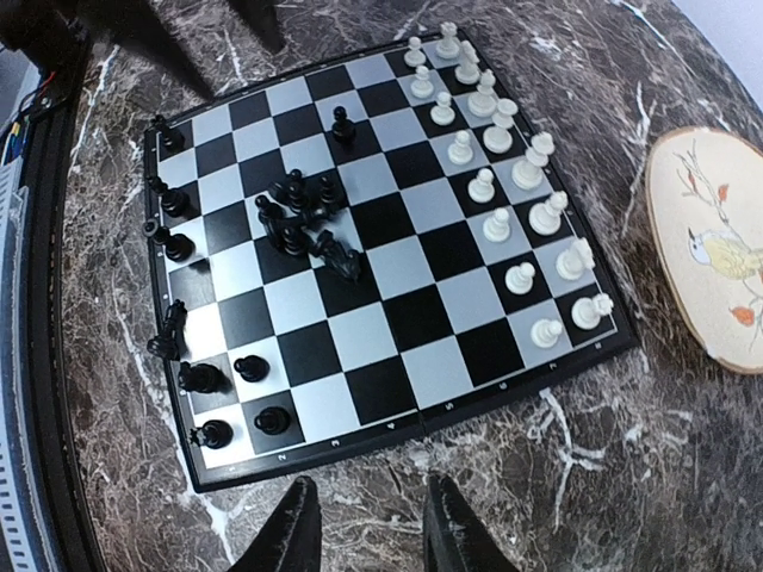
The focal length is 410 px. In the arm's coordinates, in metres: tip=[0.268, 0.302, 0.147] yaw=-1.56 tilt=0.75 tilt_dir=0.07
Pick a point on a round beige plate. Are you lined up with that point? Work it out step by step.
Round beige plate: pixel (703, 172)
Spot straight below the gripper: (385, 450)
Offset right in the image ≈ 0.260 m
Offset up in the image ≈ 0.180 m
Image right, in the arm's axes = (cos(yaw), sin(yaw)) = (cos(-1.56), sin(-1.56)) = (0.011, -1.000)
Image up, in the arm's axes = (-sin(yaw), cos(yaw)) = (1.000, 0.011)
Move = offset right × image right + offset up × image up = 0.260 × (0.011, -1.000) + 0.180 × (1.000, 0.011) = (0.183, -0.258) m
Target = tip + move = (0.268, 0.302) + (0.183, -0.258) = (0.451, 0.044) m
Distance to move = √(0.183² + (-0.258)²) = 0.316 m
Lined up (within 0.02 m)? 0.316 ≥ 0.02, so no
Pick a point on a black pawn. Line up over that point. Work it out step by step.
Black pawn: pixel (179, 247)
Spot straight below the gripper: (385, 450)
Offset right in the image ≈ -0.130 m
Offset up in the image ≈ 0.118 m
Image right, in the arm's axes = (cos(yaw), sin(yaw)) = (cos(-1.56), sin(-1.56)) = (0.011, -1.000)
Image up, in the arm's axes = (-sin(yaw), cos(yaw)) = (1.000, 0.011)
Move = offset right × image right + offset up × image up = -0.130 × (0.011, -1.000) + 0.118 × (1.000, 0.011) = (0.117, 0.131) m
Target = tip + move = (0.268, 0.302) + (0.117, 0.131) = (0.385, 0.433) m
Distance to move = √(0.117² + 0.131²) = 0.176 m
Already lined up (within 0.02 m)? 0.176 ≥ 0.02, so no
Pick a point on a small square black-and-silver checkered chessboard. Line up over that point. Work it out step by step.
Small square black-and-silver checkered chessboard: pixel (394, 356)
Spot straight below the gripper: (385, 450)
Offset right in the image ≈ 0.006 m
Offset up in the image ≈ 0.051 m
Image right, in the arm's axes = (cos(yaw), sin(yaw)) = (cos(-1.56), sin(-1.56)) = (0.011, -1.000)
Image up, in the arm's axes = (-sin(yaw), cos(yaw)) = (1.000, 0.011)
Move = offset right × image right + offset up × image up = 0.006 × (0.011, -1.000) + 0.051 × (1.000, 0.011) = (0.051, -0.005) m
Target = tip + move = (0.268, 0.302) + (0.051, -0.005) = (0.319, 0.297) m
Distance to move = √(0.051² + (-0.005)²) = 0.051 m
Already lined up (within 0.02 m)? 0.051 ≥ 0.02, so no
